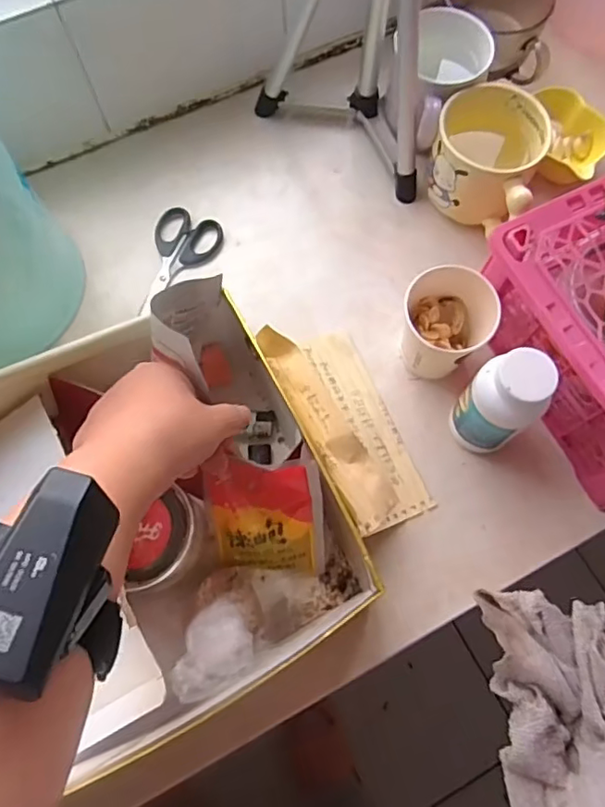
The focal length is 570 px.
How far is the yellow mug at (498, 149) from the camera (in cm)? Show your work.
Opposite edges: (487, 82), (487, 236)
Physical size ≈ 14.1 cm
Size in pixels = 236 − 82 = 154 px
Depth = focal length × physical size ÷ size in pixels = 570 × 14.1 ÷ 154 = 52.2 cm
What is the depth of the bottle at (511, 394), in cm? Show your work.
Opposite edges: (453, 434), (553, 362)
Physical size ≈ 9.3 cm
Size in pixels = √((553 − 453)² + (434 − 362)²) = 123 px
Depth = focal length × physical size ÷ size in pixels = 570 × 9.3 ÷ 123 = 43.1 cm
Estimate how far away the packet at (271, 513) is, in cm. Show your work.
Opposite edges: (209, 515), (323, 516)
Physical size ≈ 8.2 cm
Size in pixels = √((323 − 209)² + (516 − 515)²) = 114 px
Depth = focal length × physical size ÷ size in pixels = 570 × 8.2 ÷ 114 = 41.0 cm
